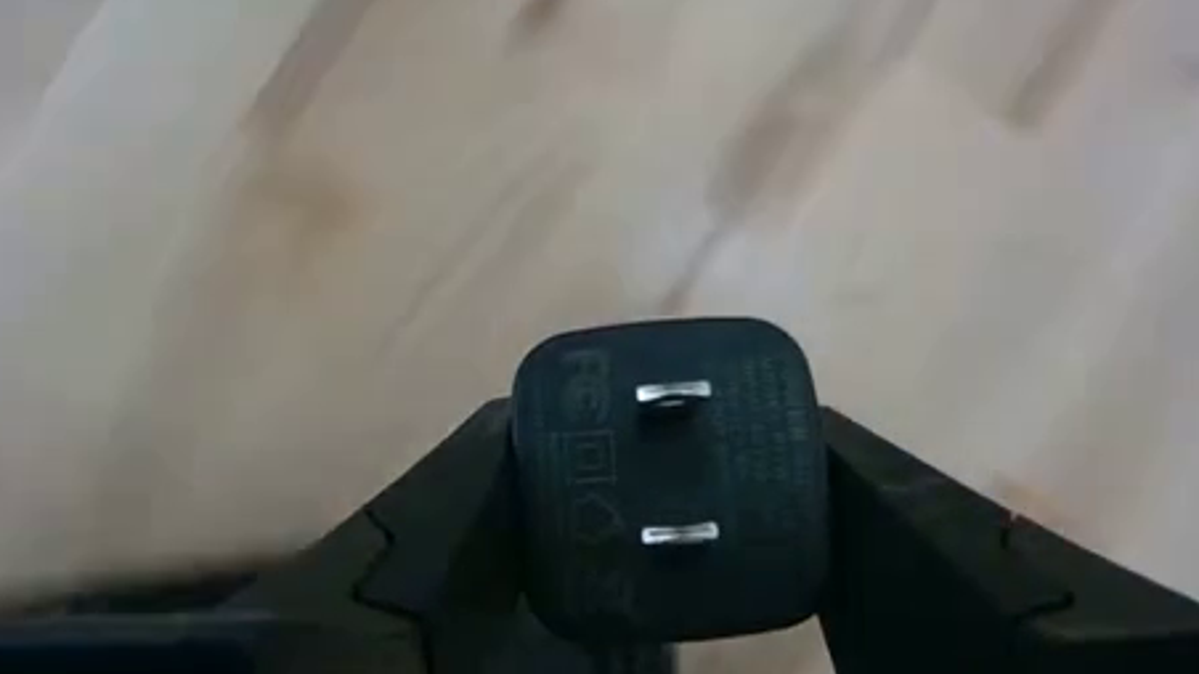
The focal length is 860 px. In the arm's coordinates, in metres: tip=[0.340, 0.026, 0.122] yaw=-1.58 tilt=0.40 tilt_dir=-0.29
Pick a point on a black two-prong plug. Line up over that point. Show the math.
Black two-prong plug: at (672, 468)
Where the gripper would land: (662, 442)
Gap right in the image ~ -0.004 m
Gap up in the image ~ 0.001 m
Image right, in the arm's axes = (cos(yaw), sin(yaw)) = (cos(-1.58), sin(-1.58)) = (-0.009, -1.000)
Image up, in the arm's axes = (-sin(yaw), cos(yaw)) = (1.000, -0.009)
Move = gap right * image right + gap up * image up = -0.004 * (-0.009, -1.000) + 0.001 * (1.000, -0.009) = (0.001, 0.004) m
Target = tip + move = (0.340, 0.026) + (0.001, 0.004) = (0.341, 0.030) m
Distance to move = sqrt(0.001**2 + 0.004**2) = 0.004 m
Lined up already (within 0.02 m)? 0.004 < 0.02, so yes
